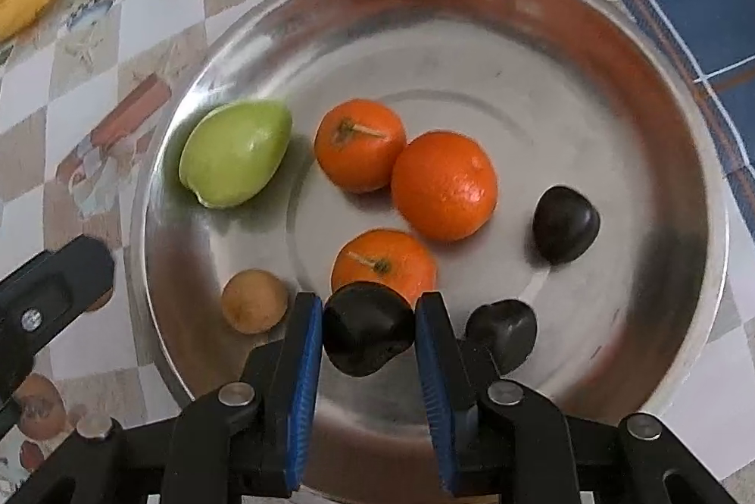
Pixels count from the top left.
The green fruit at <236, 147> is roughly 2 inches across.
